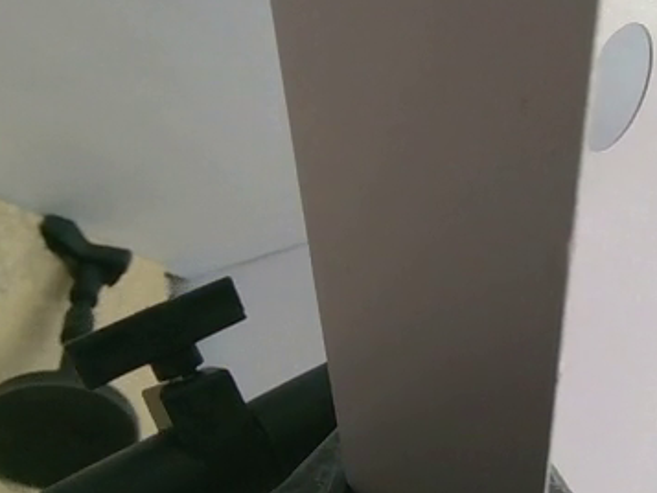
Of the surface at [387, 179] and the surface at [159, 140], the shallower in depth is the surface at [387, 179].
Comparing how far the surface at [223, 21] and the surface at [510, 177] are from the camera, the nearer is the surface at [510, 177].
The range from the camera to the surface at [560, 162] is 6.2cm.
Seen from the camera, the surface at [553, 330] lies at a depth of 7.0cm.
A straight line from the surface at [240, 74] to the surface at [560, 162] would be 57.3cm long.
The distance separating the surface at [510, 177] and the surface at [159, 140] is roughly 64.3cm.
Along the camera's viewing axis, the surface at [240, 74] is 61.7cm out.
